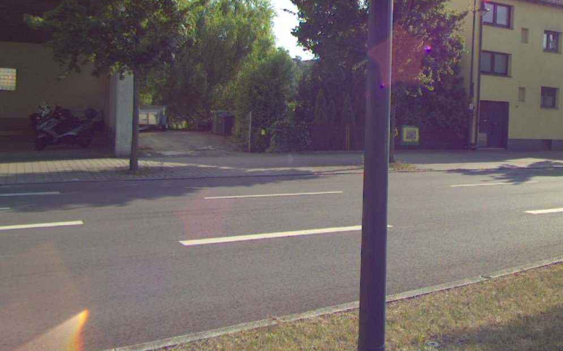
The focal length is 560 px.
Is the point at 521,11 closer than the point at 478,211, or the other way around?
the point at 478,211

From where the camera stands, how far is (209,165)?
15476 mm

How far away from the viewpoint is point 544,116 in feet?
88.6

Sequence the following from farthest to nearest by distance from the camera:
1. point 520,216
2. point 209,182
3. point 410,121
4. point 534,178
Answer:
point 410,121
point 534,178
point 209,182
point 520,216

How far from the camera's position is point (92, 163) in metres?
15.2

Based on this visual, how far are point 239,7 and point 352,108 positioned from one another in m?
8.37

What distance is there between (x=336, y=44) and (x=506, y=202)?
9.69 m

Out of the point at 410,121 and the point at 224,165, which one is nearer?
the point at 224,165

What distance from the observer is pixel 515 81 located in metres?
25.8

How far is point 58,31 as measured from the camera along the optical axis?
1432cm

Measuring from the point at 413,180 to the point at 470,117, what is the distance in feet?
43.1

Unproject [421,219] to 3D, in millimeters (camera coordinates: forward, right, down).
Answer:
(8364, 2114, 630)

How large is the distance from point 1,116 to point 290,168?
2501cm

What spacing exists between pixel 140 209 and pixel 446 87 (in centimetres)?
2016

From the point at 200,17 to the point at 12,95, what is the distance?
1311cm

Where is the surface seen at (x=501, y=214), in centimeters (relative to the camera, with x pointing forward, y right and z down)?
(858, 345, 60)

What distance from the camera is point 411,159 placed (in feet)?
61.9

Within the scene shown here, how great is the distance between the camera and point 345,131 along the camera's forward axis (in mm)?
22178

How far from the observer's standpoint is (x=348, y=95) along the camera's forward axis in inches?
1105

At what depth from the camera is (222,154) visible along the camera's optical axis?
60.2 ft

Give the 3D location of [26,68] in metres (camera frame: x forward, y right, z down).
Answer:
(33.86, -14.94, -6.14)

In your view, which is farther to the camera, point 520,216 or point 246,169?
point 246,169

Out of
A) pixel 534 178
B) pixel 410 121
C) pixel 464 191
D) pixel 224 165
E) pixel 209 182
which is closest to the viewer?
pixel 464 191
